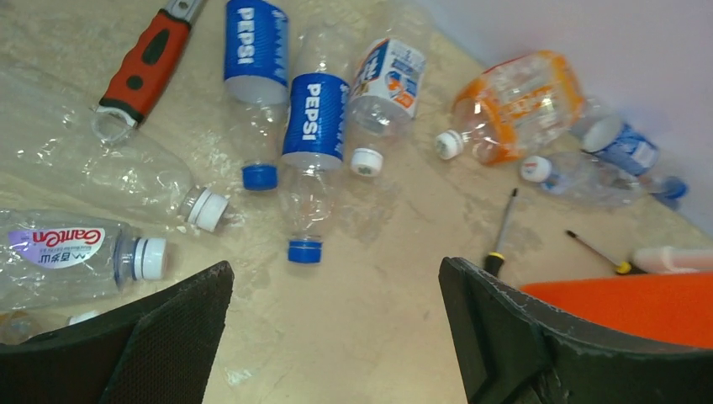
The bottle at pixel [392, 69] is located 0.258 meters from the end effector's fingertips.
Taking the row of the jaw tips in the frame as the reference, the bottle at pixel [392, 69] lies above it.
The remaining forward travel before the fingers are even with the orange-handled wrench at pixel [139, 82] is 0.208 meters.
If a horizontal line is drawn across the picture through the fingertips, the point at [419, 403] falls below it.
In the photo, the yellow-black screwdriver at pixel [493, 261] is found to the right of the gripper.
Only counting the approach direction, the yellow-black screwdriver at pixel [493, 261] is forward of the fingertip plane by 0.145 meters.
